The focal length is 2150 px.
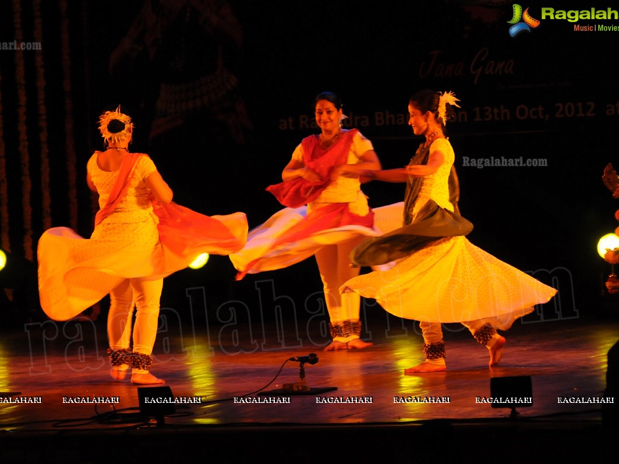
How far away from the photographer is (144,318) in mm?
11648

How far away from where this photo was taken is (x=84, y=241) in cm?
1214

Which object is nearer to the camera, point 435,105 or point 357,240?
point 435,105

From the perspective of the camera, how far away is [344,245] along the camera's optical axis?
578 inches

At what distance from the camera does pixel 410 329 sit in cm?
1717

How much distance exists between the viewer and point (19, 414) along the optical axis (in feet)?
32.3

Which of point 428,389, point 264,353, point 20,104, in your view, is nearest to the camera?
point 428,389

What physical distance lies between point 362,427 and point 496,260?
3.78m

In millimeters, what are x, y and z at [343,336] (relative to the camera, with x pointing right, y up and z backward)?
(230, -713, -14621)

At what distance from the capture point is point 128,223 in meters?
11.8

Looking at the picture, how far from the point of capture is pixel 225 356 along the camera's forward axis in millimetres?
14284

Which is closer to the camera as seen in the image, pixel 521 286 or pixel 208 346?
pixel 521 286

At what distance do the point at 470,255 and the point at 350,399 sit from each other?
6.69 feet

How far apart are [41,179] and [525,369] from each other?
31.2 feet

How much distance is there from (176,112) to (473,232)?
2.81m

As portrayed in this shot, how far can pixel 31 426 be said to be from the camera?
9136 millimetres

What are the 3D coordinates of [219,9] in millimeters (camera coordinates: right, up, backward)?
(-778, 1930, -18637)

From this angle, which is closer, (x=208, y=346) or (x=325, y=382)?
(x=325, y=382)

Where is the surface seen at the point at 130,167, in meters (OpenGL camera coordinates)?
(-0.97, 0.35, -11.65)

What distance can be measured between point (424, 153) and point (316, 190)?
108 inches

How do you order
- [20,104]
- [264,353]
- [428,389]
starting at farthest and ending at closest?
[20,104] → [264,353] → [428,389]

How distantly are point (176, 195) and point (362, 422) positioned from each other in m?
11.3

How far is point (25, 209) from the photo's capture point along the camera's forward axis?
67.0 ft
